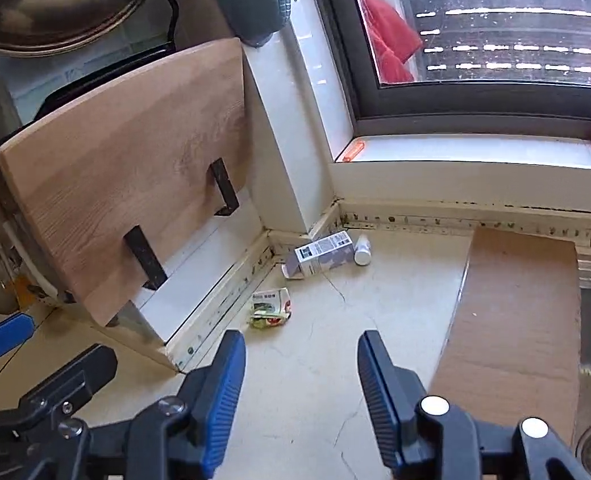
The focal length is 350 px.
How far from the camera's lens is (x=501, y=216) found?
467mm

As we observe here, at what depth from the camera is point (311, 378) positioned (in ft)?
1.266

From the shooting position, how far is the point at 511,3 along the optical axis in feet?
1.285

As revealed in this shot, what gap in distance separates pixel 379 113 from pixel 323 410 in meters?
0.541

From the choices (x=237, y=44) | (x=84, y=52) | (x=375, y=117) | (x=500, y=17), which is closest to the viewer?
(x=84, y=52)

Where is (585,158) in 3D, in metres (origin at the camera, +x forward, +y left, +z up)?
(0.376, -0.435, 0.126)

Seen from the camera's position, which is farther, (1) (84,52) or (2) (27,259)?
(2) (27,259)

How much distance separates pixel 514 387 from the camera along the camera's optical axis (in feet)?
0.919

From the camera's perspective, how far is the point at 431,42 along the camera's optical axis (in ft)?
1.689

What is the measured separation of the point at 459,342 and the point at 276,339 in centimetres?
23.5

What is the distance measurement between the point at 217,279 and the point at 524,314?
0.433 m

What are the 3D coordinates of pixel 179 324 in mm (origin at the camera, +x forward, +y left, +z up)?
(464, 164, -119)

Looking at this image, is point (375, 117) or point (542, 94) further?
point (375, 117)

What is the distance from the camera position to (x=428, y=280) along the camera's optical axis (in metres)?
0.455

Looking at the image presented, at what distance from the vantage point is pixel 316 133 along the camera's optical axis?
55.3 centimetres

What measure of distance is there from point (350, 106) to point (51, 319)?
32.45 inches

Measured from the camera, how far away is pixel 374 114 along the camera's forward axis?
645 millimetres

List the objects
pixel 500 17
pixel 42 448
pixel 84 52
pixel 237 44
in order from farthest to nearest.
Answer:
pixel 500 17
pixel 237 44
pixel 84 52
pixel 42 448

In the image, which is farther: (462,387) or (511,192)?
(511,192)

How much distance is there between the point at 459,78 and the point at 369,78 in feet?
0.570

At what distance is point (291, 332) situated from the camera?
0.454 metres

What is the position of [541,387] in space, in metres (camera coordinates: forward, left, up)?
(0.266, -0.251, -0.150)

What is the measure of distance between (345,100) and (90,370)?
60.7 centimetres
